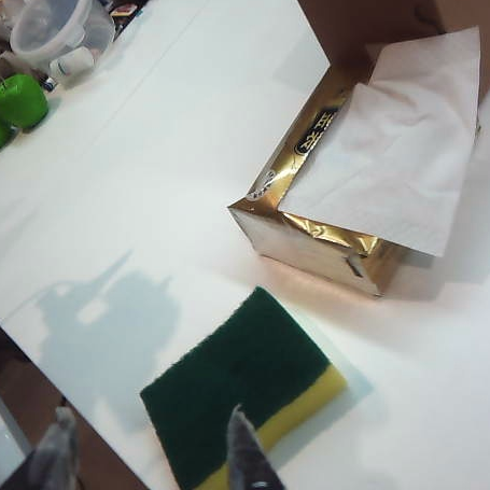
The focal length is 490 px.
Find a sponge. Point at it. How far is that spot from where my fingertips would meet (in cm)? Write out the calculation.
Where the fingertips would meet: pixel (155, 420), depth ~ 9.6 cm
Sponge: pixel (238, 399), depth ~ 26.4 cm
Forward = object depth - fingertip depth = 26.4 - 9.6 = 16.8 cm
Right of the fingertips ~ 2.9 cm
Down from the fingertips ~ 5.4 cm
Total distance = sqrt(forward**2 + right**2 + down**2) = sqrt(16.8**2 + 2.9**2 + 5.4**2) = 17.9 cm
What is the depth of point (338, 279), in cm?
29.9
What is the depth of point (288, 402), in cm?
25.2
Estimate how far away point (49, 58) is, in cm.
76.4
